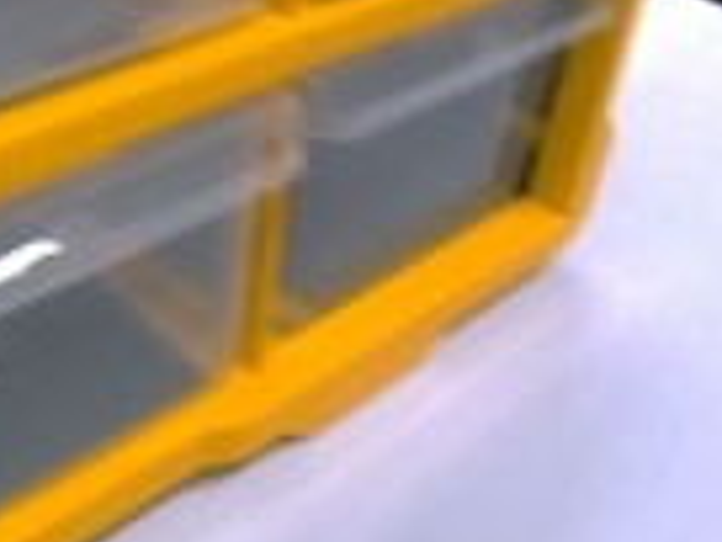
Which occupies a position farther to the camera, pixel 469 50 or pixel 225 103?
pixel 469 50

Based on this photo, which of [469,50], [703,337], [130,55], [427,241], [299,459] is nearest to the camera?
[130,55]

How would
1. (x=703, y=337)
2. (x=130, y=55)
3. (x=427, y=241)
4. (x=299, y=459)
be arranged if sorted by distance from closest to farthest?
(x=130, y=55)
(x=299, y=459)
(x=427, y=241)
(x=703, y=337)

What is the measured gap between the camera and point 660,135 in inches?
18.18

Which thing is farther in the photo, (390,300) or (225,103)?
(390,300)

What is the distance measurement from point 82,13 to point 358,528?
0.147 meters

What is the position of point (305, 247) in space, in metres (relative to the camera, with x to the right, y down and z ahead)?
(-0.014, -0.006, 0.282)

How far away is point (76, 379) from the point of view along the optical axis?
241mm

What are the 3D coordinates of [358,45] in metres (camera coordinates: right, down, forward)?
(-0.001, -0.048, 0.246)

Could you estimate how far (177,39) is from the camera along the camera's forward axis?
21.4 cm

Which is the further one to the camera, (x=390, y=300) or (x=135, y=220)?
(x=390, y=300)

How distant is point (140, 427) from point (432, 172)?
10.5 centimetres

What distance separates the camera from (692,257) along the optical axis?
1.301ft

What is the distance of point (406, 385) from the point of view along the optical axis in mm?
328

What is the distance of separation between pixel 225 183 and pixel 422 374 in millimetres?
124

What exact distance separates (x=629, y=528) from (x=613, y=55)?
130 mm

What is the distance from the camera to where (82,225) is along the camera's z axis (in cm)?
20.3

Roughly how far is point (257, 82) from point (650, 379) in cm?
17.2

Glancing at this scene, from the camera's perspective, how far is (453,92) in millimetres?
275

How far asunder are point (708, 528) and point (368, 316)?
0.103 meters

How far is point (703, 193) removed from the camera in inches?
16.94

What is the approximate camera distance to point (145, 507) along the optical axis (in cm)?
28.0

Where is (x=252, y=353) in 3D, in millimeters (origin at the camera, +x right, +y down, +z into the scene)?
(-27, 20, 283)
